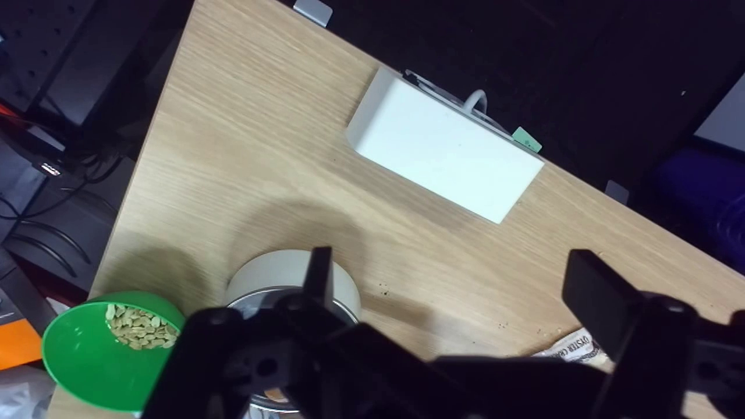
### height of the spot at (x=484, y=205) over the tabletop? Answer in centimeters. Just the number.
5.6

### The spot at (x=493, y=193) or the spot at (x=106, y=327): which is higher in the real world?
spot at (x=493, y=193)

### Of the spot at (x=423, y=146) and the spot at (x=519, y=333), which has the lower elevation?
spot at (x=519, y=333)

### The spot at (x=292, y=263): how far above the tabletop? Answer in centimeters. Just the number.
4.1

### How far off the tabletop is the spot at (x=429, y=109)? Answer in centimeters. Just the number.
5.9

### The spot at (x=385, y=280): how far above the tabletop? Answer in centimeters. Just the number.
0.0

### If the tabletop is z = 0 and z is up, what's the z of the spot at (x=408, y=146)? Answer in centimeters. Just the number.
5.8

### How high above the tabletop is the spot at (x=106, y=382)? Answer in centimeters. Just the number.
5.4

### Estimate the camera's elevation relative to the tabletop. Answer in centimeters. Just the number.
44.0

